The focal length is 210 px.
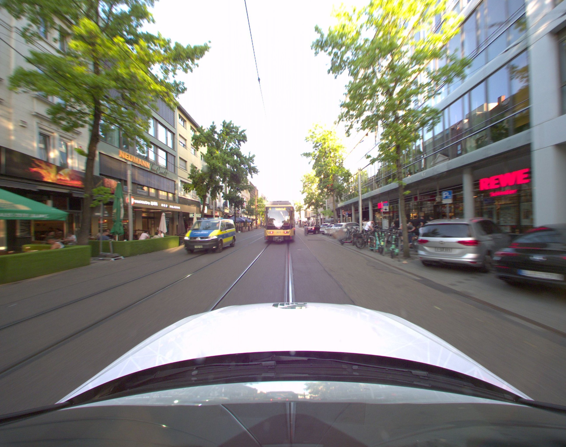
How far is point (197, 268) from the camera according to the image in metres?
7.80

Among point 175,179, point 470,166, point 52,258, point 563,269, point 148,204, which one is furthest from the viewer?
point 175,179

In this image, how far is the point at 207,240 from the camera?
11556mm

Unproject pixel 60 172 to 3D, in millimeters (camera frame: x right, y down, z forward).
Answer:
(-11699, -2539, 10922)

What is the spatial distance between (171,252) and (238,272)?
8255mm

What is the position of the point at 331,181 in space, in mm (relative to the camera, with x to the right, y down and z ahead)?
(4928, -4515, 23483)

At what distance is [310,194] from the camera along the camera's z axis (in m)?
38.2

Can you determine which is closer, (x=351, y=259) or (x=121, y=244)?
(x=351, y=259)

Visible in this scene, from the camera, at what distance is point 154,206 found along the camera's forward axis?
18231mm

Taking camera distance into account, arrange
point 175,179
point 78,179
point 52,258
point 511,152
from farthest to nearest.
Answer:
point 175,179, point 78,179, point 511,152, point 52,258

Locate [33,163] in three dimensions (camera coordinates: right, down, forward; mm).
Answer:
(-11636, -2652, 9740)

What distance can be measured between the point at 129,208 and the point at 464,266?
18244mm

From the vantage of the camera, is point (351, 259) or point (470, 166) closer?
point (351, 259)

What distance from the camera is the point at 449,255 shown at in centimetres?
651

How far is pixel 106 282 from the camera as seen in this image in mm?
6090

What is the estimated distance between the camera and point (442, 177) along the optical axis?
13105 millimetres

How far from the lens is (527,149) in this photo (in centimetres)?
802

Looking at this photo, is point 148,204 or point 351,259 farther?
point 148,204

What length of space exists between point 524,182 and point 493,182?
129 centimetres

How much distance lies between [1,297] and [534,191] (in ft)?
52.2

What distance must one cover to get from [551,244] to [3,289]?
43.0ft

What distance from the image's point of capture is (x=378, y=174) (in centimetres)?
2412

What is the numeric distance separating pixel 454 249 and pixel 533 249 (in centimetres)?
219
